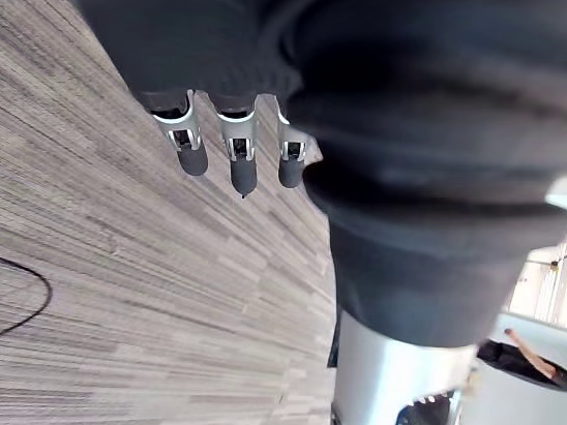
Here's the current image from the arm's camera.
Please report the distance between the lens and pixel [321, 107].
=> 63 mm
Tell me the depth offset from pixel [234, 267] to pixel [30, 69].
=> -450 mm
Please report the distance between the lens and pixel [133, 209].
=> 666 mm
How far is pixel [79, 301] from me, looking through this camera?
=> 609 mm
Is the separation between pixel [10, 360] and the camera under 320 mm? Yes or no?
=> no
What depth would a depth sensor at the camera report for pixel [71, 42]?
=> 532 mm
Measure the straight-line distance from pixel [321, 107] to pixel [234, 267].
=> 916 mm
